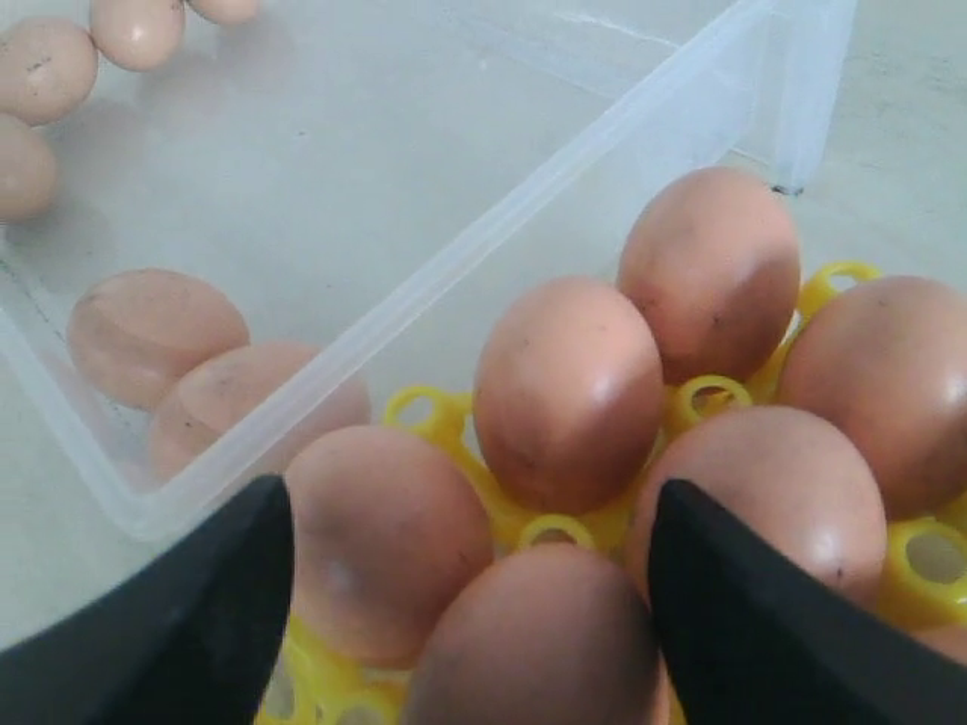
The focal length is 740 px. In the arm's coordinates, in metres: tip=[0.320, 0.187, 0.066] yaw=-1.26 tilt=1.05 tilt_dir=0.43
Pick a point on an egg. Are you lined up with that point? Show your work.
Egg: at (537, 635)
Going straight down, the gripper lands at: (495, 574)
Gap right in the picture ≈ 0.010 m
Gap up in the picture ≈ -0.019 m
Picture right, in the arm's axes = (cos(yaw), sin(yaw)) = (cos(-1.26), sin(-1.26)) = (0.306, -0.952)
Picture up, in the arm's axes = (-sin(yaw), cos(yaw)) = (0.952, 0.306)
Move = gap right · picture right + gap up · picture up = 0.010 · (0.306, -0.952) + (-0.019) · (0.952, 0.306) = (-0.015, -0.015) m
Target = tip + move = (0.320, 0.187) + (-0.015, -0.015) = (0.305, 0.172) m
Distance to move = √((-0.015)² + (-0.015)²) = 0.021 m
Lined up (within 0.02 m)? 0.021 ≥ 0.02, so no
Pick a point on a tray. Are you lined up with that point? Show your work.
Tray: at (694, 397)
Going straight down, the gripper lands at: (495, 574)
Gap right in the picture ≈ 0.043 m
Gap up in the picture ≈ 0.042 m
Picture right, in the arm's axes = (cos(yaw), sin(yaw)) = (cos(-1.26), sin(-1.26)) = (0.306, -0.952)
Picture up, in the arm's axes = (-sin(yaw), cos(yaw)) = (0.952, 0.306)
Move = gap right · picture right + gap up · picture up = 0.043 · (0.306, -0.952) + 0.042 · (0.952, 0.306) = (0.053, -0.028) m
Target = tip + move = (0.320, 0.187) + (0.053, -0.028) = (0.373, 0.159) m
Distance to move = √(0.053² + (-0.028)²) = 0.060 m
Lined up (within 0.02 m)? 0.060 ≥ 0.02, so no
